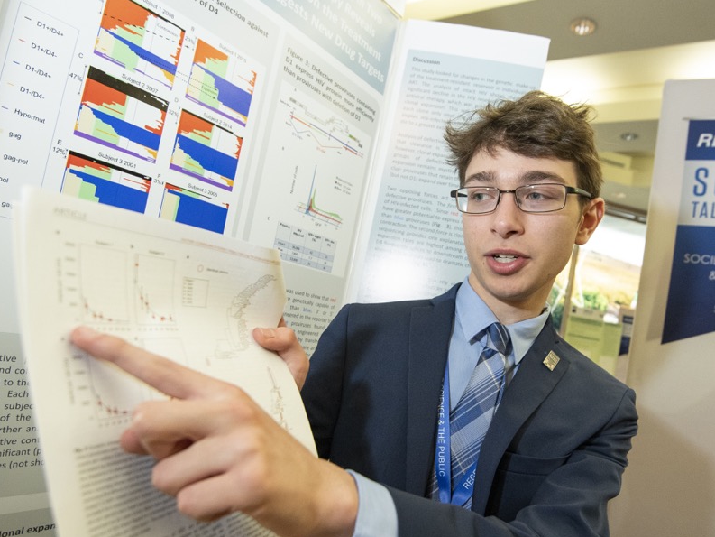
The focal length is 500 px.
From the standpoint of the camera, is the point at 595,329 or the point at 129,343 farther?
the point at 595,329

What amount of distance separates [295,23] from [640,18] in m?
3.08

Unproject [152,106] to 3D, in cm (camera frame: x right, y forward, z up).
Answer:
(-45, 121, 36)

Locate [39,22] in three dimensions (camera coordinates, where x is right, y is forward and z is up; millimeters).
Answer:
(-584, 1055, 455)

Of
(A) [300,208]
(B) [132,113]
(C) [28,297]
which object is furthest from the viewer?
(A) [300,208]

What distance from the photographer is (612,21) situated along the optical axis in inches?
140

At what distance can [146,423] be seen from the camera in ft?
1.63

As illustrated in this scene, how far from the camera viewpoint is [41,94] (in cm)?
106

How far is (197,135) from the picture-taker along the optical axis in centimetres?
130

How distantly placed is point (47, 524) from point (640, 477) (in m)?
1.82

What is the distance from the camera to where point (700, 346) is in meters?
1.69

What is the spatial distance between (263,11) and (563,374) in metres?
1.24

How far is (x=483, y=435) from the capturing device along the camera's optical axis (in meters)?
0.99

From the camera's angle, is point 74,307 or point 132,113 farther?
point 132,113

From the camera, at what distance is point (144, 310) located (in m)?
0.63

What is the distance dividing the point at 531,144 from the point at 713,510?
4.84 ft

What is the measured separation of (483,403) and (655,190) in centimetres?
138

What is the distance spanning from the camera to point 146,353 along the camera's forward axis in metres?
0.55

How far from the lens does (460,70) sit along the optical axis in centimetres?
187

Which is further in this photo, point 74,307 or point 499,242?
point 499,242

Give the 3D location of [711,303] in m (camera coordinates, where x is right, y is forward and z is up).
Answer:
(1.31, 1.69, -0.13)

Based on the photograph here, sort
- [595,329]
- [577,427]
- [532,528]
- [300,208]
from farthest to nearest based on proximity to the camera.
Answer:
1. [595,329]
2. [300,208]
3. [577,427]
4. [532,528]

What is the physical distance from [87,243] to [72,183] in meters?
0.60
